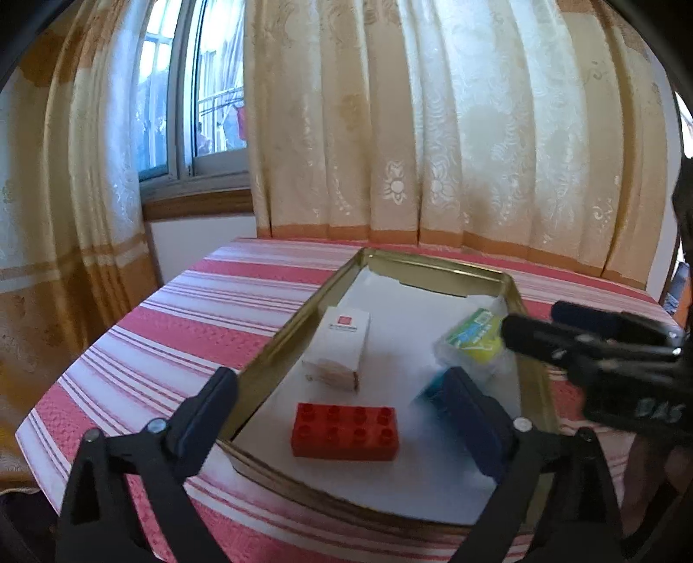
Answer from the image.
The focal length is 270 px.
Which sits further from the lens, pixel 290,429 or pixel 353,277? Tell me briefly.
My answer is pixel 353,277.

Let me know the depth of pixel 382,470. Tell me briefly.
I'd say 0.134 m.

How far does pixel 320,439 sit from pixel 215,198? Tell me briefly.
Best guess: 0.628 m.

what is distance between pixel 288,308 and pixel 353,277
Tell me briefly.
Looks like 0.087 m.

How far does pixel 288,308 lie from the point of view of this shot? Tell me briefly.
It's roughly 0.309 m from the lens.

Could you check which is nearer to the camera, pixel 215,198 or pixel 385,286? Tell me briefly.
Pixel 385,286 is nearer.

